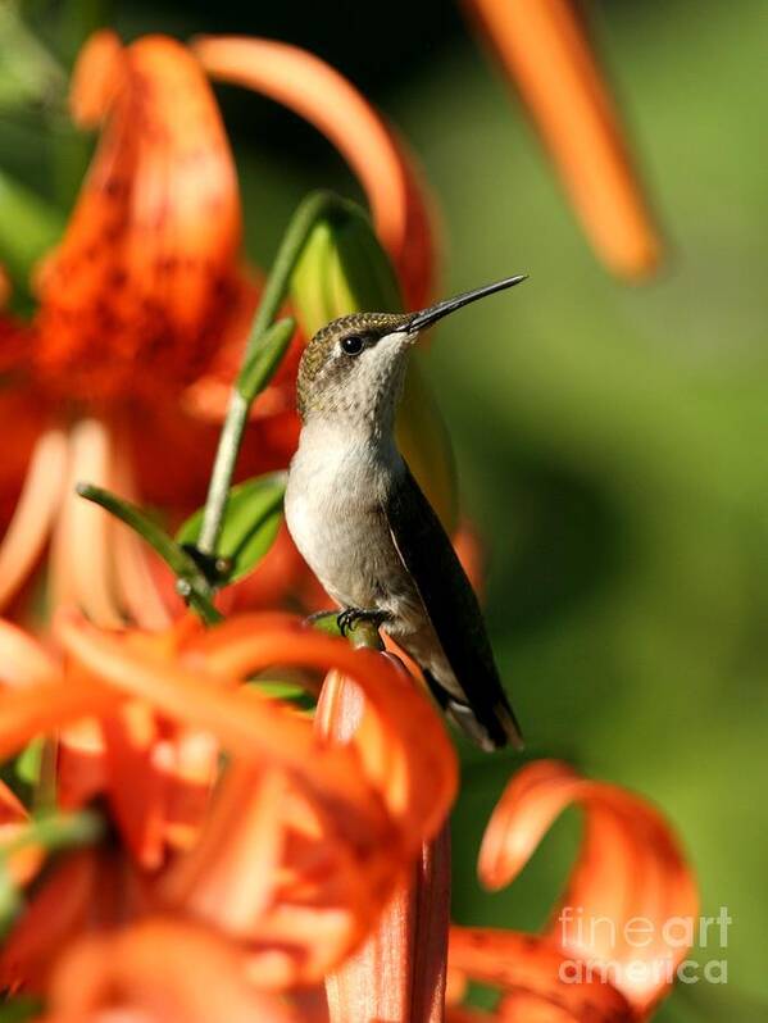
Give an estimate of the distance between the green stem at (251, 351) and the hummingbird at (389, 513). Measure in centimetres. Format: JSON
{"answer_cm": 7.9}

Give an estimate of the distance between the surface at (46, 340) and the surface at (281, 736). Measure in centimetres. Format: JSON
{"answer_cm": 19.8}

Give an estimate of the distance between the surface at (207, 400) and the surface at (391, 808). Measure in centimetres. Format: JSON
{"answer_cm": 19.5}

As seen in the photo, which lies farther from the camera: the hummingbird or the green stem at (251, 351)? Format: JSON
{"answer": "hummingbird"}

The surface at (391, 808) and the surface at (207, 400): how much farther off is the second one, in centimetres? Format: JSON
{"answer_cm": 18.4}

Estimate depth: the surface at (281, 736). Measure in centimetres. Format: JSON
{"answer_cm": 30.1}

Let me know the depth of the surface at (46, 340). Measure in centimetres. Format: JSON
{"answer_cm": 48.5}

